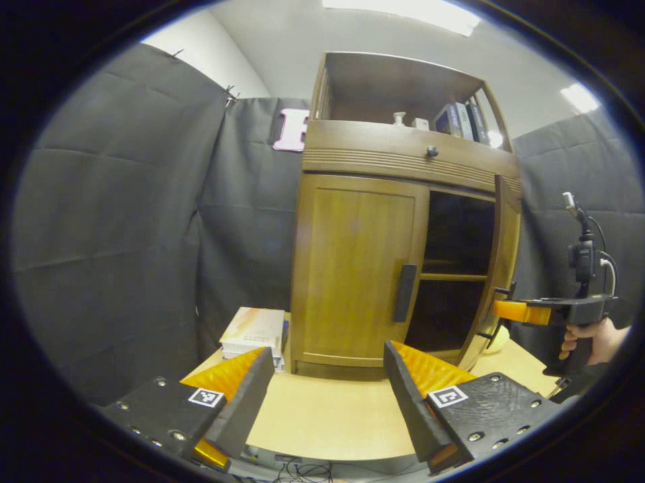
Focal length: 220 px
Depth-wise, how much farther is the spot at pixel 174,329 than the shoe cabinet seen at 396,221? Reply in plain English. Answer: 0.149 meters more distance.
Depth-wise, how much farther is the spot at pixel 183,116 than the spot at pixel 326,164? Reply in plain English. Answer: 0.095 meters more distance.
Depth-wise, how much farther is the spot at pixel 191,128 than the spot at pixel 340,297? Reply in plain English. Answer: 0.109 meters more distance.
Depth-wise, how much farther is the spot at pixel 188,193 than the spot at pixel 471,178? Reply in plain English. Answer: 0.193 meters more distance.
